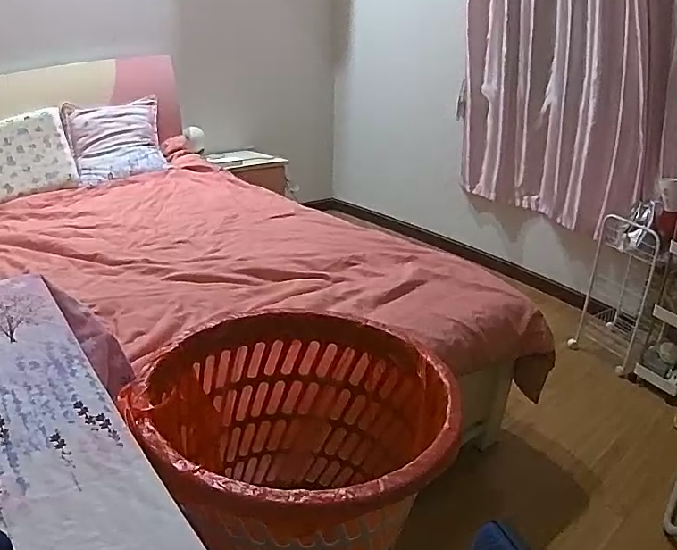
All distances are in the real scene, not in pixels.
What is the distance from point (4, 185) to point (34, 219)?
298 millimetres

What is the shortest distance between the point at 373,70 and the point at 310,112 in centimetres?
44.9

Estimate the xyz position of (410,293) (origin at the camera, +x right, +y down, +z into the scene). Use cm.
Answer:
(15.6, 3.7, 119.2)

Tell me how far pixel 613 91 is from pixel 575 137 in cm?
27.6

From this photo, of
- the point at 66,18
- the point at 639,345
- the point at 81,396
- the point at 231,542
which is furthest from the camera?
the point at 66,18

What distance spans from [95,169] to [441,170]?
66.28 inches

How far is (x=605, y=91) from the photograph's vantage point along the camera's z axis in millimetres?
1973

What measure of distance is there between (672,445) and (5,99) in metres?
2.735

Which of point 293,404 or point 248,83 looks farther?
point 248,83

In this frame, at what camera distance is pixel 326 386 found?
55.3 centimetres

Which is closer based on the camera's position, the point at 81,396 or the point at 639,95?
the point at 81,396

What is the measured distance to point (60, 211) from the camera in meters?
1.766

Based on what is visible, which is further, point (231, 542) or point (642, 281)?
point (642, 281)

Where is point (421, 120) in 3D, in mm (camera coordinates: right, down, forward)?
(451, -824, 2827)

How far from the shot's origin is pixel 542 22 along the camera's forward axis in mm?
2120

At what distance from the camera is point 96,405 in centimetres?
36.7

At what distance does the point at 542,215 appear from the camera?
2.430 m

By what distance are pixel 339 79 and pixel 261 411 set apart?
290.7cm

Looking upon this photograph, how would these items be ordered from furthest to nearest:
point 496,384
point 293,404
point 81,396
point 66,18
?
point 66,18 > point 496,384 > point 293,404 > point 81,396

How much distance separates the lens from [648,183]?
1926mm

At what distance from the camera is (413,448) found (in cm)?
46.8

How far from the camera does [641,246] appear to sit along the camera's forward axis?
170.0 cm

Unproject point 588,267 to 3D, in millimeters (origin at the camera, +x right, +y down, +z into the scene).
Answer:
(1129, -72, 2313)
